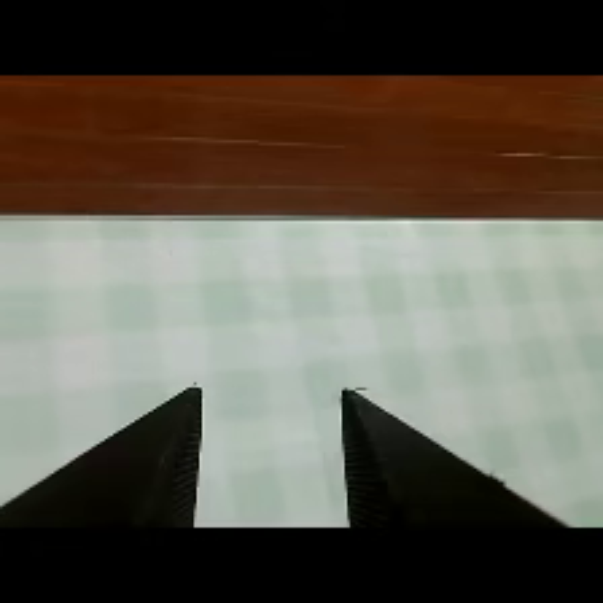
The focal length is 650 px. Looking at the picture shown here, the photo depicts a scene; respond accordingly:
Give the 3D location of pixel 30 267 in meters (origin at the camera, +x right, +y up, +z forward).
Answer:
(-0.185, 0.033, 0.478)

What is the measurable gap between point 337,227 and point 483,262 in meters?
0.159

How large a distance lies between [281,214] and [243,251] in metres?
0.053

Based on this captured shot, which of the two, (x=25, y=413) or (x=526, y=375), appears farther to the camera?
(x=526, y=375)

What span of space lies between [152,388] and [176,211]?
0.490 feet

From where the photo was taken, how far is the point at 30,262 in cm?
48.0

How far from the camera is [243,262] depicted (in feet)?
1.789

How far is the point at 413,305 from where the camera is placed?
0.592m

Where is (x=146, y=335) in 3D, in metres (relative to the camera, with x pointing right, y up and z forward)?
(-0.102, -0.018, 0.491)

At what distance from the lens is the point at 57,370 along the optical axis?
458mm

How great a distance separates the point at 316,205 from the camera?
56.6 centimetres

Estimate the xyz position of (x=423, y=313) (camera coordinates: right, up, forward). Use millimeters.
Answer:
(131, -1, 593)

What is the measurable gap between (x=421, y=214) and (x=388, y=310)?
0.360ft

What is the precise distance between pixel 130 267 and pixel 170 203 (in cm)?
6.1

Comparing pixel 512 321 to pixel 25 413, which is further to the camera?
pixel 512 321

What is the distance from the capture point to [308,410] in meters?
0.517

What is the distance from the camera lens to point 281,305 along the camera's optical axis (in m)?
0.543

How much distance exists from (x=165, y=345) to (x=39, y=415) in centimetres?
10.4

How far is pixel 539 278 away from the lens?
0.661 meters

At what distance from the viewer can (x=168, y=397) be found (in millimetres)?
480
